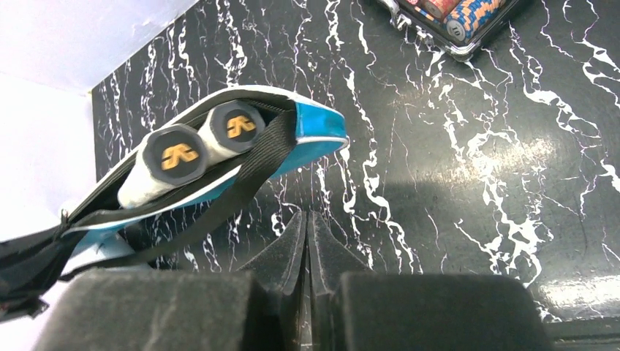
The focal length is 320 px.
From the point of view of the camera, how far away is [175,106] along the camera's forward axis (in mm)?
681

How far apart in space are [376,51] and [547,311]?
38.2cm

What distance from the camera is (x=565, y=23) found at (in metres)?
0.346

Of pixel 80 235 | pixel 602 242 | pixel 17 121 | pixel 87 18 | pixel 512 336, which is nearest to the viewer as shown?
pixel 512 336

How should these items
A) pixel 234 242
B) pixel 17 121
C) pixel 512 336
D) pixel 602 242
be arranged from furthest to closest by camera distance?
pixel 17 121, pixel 234 242, pixel 602 242, pixel 512 336

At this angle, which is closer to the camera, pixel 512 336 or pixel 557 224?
pixel 512 336

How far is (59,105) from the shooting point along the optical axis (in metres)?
0.848

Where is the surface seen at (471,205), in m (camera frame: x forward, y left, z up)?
(0.375, -0.192, -0.031)

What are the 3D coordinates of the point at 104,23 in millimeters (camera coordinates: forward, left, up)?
(695, 458, 345)

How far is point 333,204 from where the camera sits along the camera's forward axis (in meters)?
0.467

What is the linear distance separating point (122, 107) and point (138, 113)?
0.078 meters

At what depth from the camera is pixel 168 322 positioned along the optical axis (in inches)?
1.21

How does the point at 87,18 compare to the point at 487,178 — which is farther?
the point at 87,18

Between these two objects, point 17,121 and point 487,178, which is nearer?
point 487,178

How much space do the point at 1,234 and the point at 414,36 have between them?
2.941ft

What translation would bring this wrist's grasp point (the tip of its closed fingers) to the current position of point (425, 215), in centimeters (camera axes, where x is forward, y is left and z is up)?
(25.0, -14.8, -2.6)

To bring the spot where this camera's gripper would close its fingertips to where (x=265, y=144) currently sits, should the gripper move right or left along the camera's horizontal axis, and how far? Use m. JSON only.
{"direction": "left", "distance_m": 0.022}

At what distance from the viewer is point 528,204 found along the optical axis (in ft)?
1.136

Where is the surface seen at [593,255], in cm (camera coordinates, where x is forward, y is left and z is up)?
(31.5, -28.5, -7.7)

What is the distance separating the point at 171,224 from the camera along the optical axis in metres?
0.643

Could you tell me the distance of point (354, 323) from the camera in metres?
0.032

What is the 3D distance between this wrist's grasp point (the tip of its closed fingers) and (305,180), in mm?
347

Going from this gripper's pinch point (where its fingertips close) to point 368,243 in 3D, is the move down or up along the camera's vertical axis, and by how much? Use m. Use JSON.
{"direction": "down", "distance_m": 0.069}

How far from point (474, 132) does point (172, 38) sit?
662mm

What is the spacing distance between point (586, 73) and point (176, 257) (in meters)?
0.689

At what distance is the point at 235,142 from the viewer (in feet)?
0.526

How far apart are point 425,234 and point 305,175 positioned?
0.641 ft
